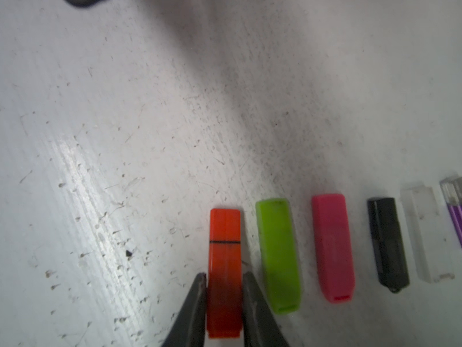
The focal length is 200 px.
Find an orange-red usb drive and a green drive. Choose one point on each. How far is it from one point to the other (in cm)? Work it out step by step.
Orange-red usb drive: at (225, 228), depth ≈ 10.4 cm
Green drive: at (278, 254), depth ≈ 10.9 cm
Offset in the image plane ≈ 3.4 cm
Depth offset = 10.9 − 10.4 = 0.5 cm
Total distance = √(offset in the image plane² + depth offset²) = √(3.4² + 0.5²) = 3.4 cm
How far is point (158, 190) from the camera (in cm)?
11.2
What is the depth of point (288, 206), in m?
0.114
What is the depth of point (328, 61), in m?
0.138
